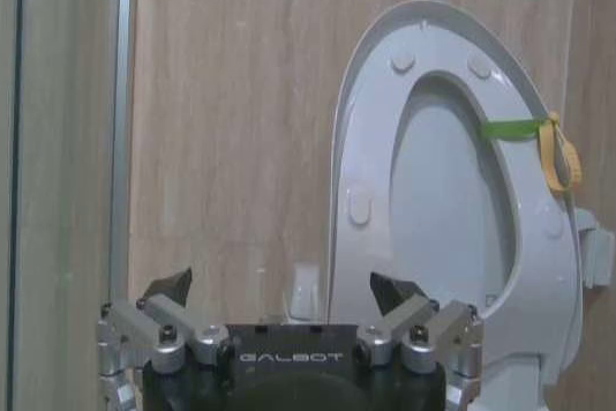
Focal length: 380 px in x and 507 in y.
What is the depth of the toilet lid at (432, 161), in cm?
59.8
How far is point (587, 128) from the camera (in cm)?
91.9
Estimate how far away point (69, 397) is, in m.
0.779
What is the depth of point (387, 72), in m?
0.625
